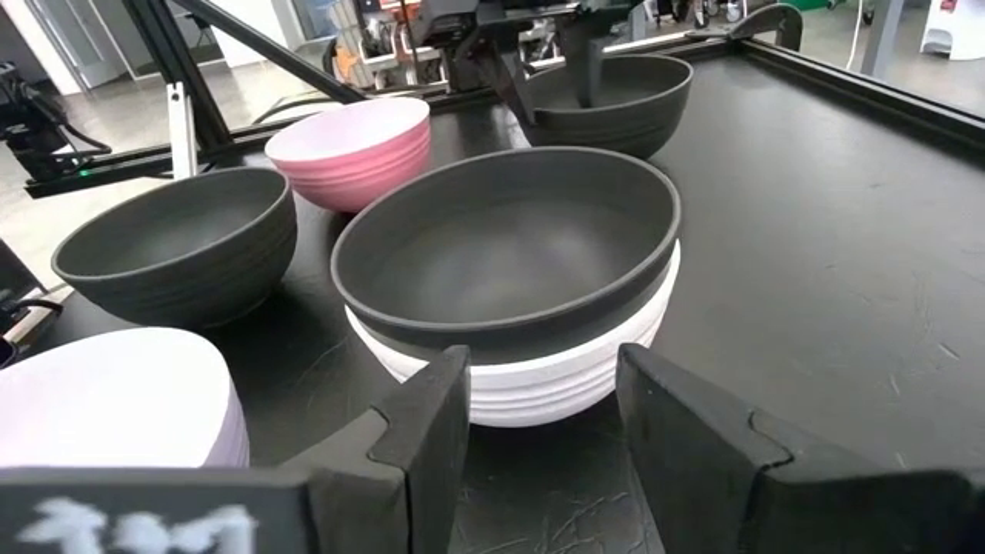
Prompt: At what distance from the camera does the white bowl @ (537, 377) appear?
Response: The white bowl @ (537, 377) sits 18.2 cm from the camera.

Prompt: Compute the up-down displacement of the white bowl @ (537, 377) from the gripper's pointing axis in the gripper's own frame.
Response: For the arm to point straight at the white bowl @ (537, 377), its up/down shift in the gripper's own frame is 4.2 cm down.

